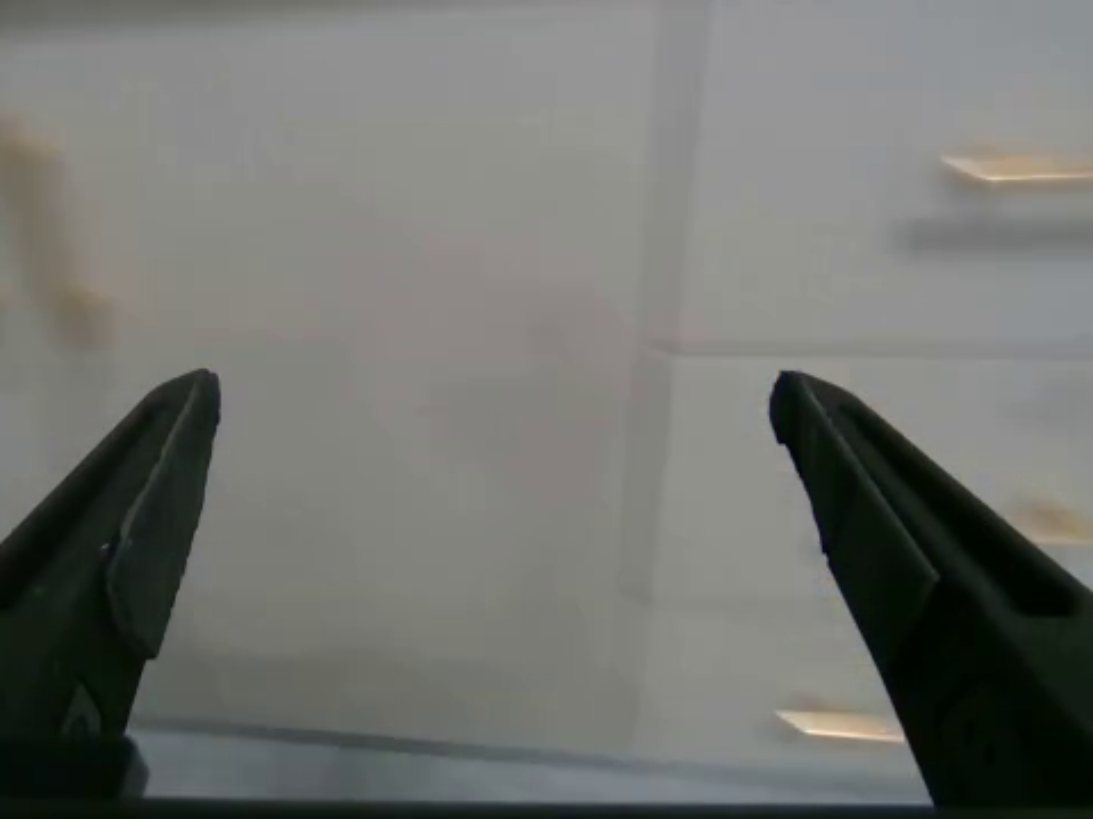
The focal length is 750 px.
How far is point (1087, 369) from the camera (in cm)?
40.4
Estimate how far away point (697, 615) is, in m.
0.56
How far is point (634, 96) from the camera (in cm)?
35.0
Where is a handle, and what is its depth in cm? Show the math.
Location: (30, 162)
Edges: (14, 121), (83, 330)
Size in pixels = √((83 - 14)² + (330 - 121)²) = 220 px
Physical size ≈ 13.1 cm
Depth = focal length · physical size / size in pixels = 750 · 13.1 / 220 = 44.7 cm
